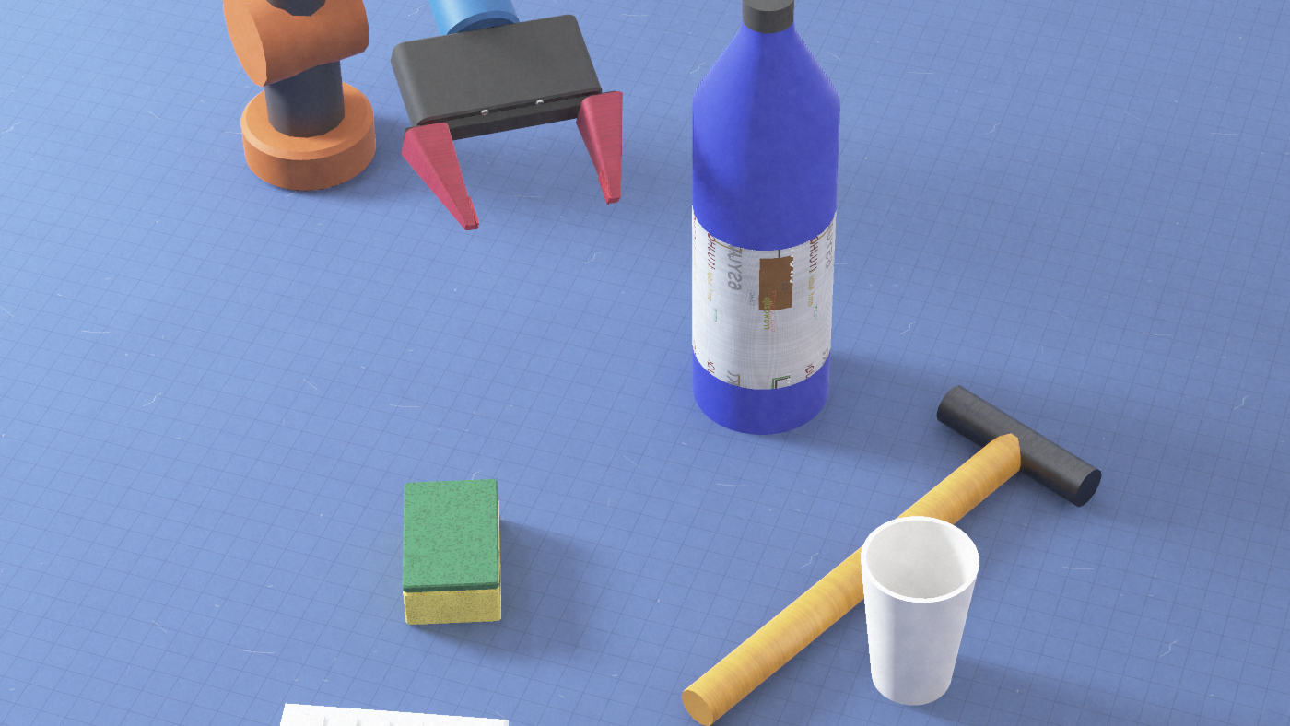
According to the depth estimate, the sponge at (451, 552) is 1.78 meters from the camera.
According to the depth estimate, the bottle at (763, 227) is 1.78 meters from the camera.
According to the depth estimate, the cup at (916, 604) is 1.66 meters from the camera.
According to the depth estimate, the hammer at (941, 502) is 1.82 meters from the camera.
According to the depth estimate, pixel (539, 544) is 1.84 meters from the camera.
